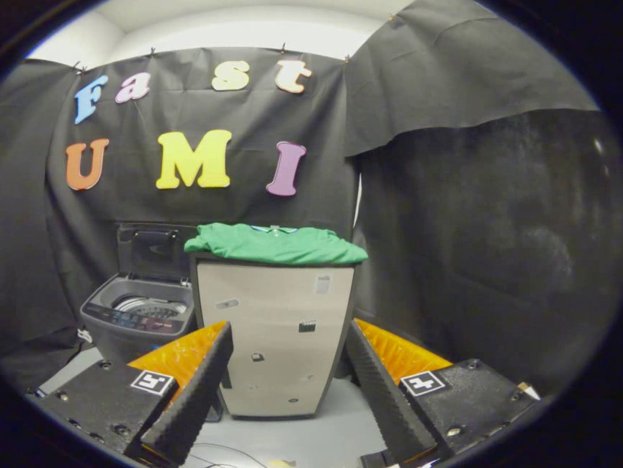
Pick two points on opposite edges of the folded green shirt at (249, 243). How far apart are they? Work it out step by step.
Actual size ≈ 39.4 cm
Endpoints: (187, 240), (364, 249)
Apparent size = √((364 - 187)² + (249 - 240)²) = 177 px
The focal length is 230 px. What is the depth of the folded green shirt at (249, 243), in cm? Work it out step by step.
Distance = focal length × actual size / apparent size = 230 × 39.4 / 177 = 51.2 cm
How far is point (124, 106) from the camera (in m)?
0.74
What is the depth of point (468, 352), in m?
0.43
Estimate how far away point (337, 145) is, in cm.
100.9
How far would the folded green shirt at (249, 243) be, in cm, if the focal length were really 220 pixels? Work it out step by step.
Distance = focal length × actual size / apparent size = 220 × 39.4 / 177 = 49.0 cm
